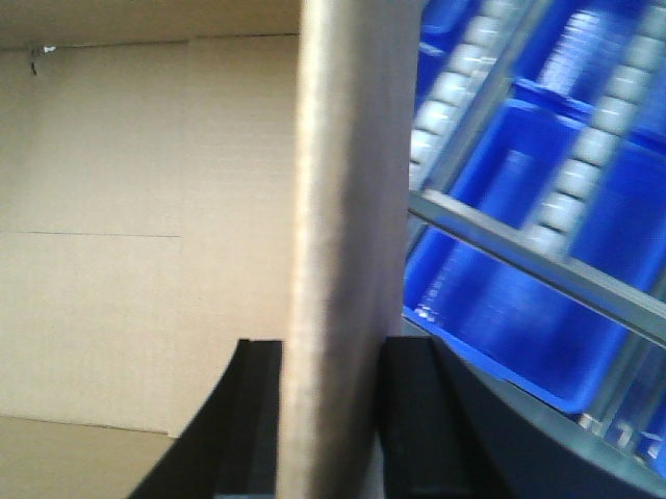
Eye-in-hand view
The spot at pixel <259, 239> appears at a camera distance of 330 mm.
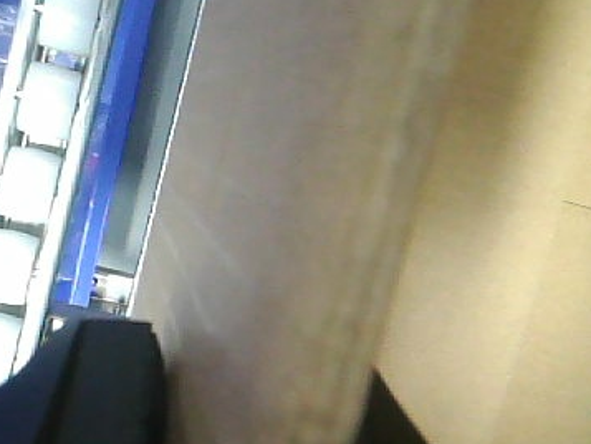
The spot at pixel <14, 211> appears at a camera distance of 333 mm.
